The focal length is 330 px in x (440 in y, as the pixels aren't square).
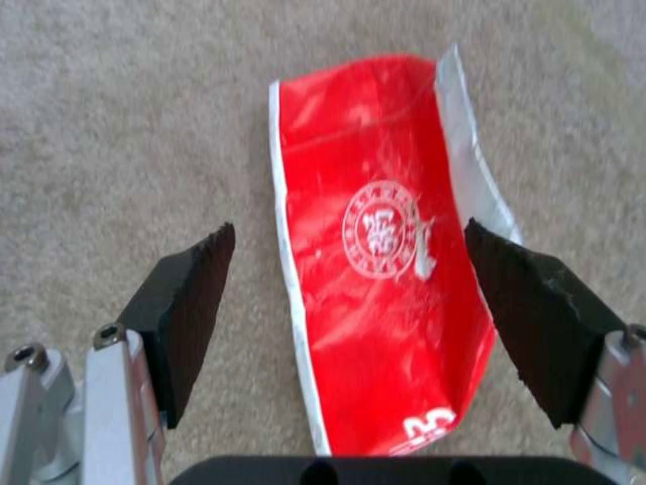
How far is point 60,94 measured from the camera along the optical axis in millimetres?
188

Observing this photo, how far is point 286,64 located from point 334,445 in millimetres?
171

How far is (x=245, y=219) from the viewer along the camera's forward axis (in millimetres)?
174

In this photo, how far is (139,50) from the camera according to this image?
20.5 cm

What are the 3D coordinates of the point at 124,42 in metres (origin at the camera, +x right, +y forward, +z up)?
(-0.126, 0.206, 0.095)

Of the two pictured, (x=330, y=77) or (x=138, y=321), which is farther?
(x=330, y=77)

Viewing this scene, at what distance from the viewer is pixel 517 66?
0.771ft

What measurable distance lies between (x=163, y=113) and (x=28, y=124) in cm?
7.0

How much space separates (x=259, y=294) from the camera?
0.162 metres

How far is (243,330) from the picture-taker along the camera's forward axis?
6.11 inches

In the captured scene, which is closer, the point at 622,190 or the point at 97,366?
the point at 97,366

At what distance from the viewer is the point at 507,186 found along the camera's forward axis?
20.1cm

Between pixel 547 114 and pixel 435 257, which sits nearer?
pixel 435 257

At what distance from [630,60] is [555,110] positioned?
0.086 meters

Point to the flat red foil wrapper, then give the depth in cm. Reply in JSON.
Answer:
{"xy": [377, 256], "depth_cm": 15.6}

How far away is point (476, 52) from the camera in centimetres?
23.5

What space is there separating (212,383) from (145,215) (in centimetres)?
7.6

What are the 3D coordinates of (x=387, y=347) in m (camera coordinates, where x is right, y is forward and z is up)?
(0.028, 0.145, -0.035)
